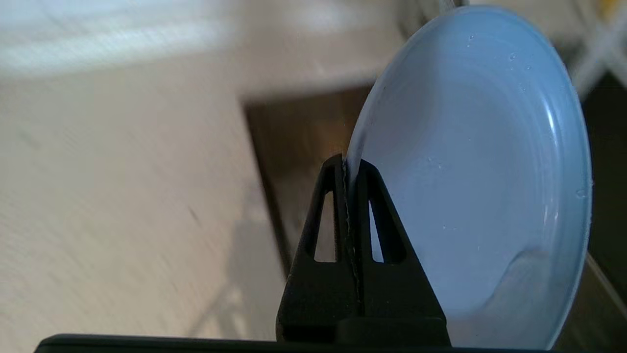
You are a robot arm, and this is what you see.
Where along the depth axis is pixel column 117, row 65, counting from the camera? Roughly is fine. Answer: 16 inches.
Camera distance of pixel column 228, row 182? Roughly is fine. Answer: 13 inches.
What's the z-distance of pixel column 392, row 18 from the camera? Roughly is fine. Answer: 18 inches.
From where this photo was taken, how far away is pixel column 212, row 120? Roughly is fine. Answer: 14 inches.
